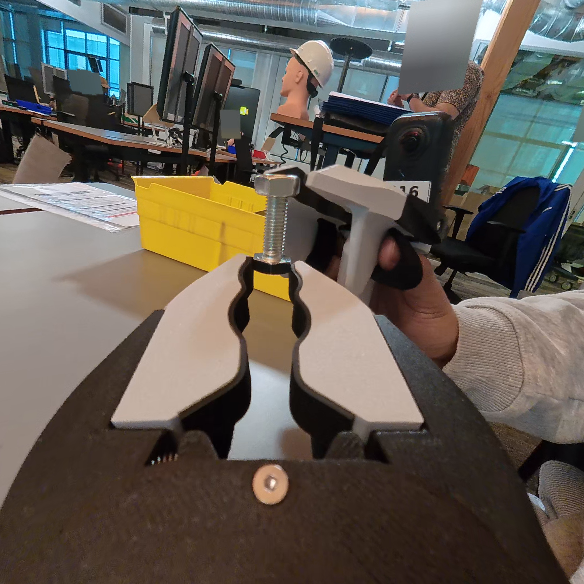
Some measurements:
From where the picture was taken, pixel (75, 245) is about 39.6cm away.
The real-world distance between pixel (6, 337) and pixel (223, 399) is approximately 26.2cm.
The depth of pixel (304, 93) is 158.0cm.
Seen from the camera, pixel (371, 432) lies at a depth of 6.5cm.
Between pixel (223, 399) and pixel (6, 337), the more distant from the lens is pixel (6, 337).
